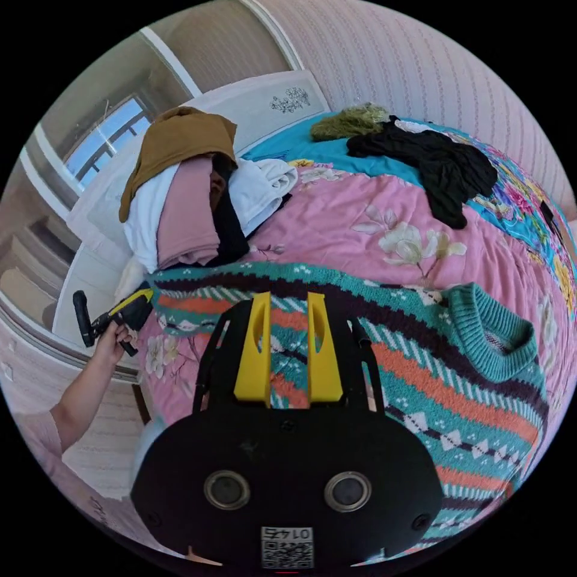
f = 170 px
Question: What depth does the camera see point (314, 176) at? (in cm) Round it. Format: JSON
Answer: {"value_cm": 42}

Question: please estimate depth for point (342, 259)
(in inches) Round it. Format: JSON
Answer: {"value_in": 11}

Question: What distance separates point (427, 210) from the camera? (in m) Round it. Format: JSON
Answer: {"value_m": 0.26}

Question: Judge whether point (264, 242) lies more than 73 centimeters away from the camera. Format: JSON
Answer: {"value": false}

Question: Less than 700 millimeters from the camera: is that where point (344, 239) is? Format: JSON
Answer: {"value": true}

